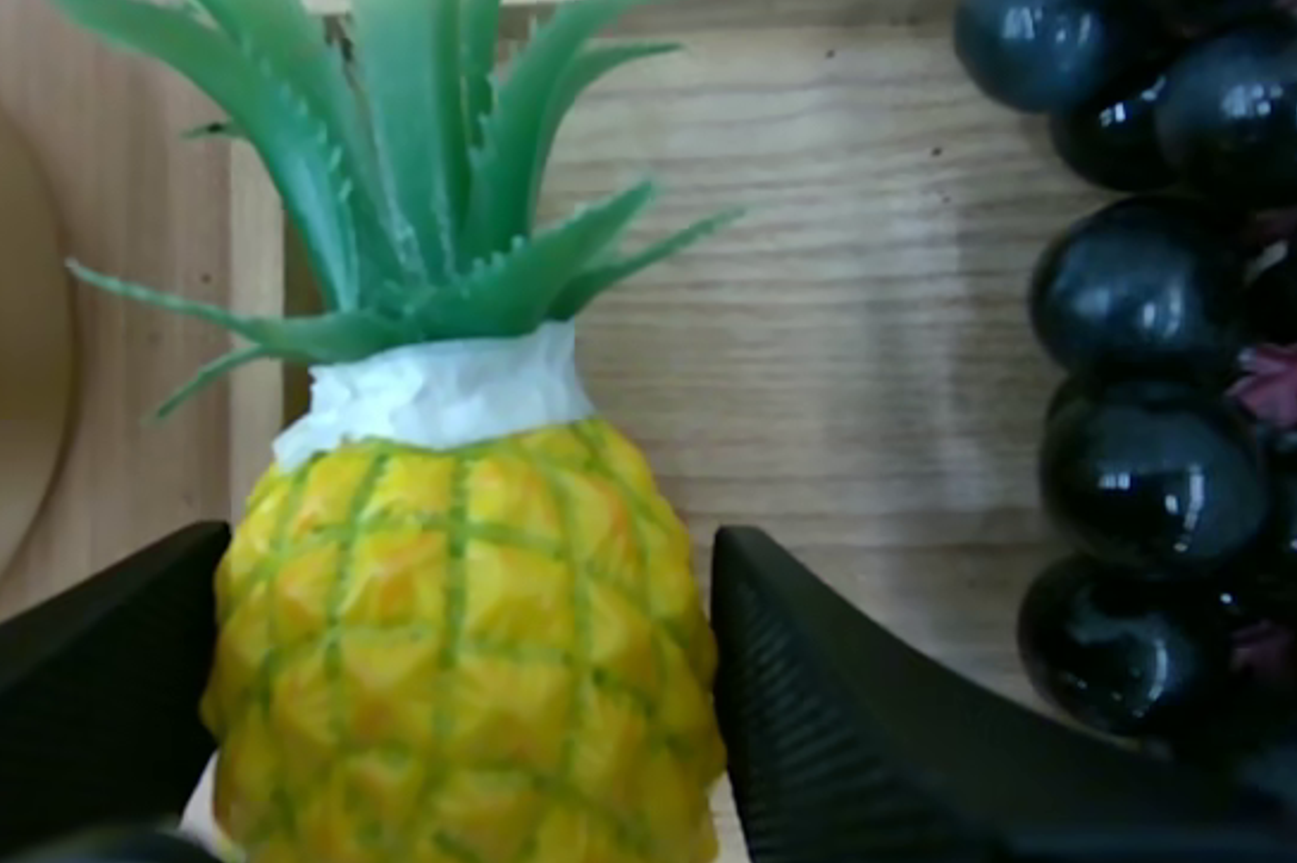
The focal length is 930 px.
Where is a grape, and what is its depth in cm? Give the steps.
Position in the image: (1171, 332)
Edges: (1132, 366), (1145, 199)
Size in pixels = sqrt((1145 - 1132)^2 + (366 - 199)^2) = 168 px
Physical size ≈ 1.9 cm
Depth = focal length * physical size / size in pixels = 930 * 1.9 / 168 = 10.5 cm
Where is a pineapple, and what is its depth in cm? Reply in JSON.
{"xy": [458, 690], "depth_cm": 8.2}
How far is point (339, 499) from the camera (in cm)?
9.2
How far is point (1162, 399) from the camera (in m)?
0.095
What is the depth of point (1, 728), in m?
0.073
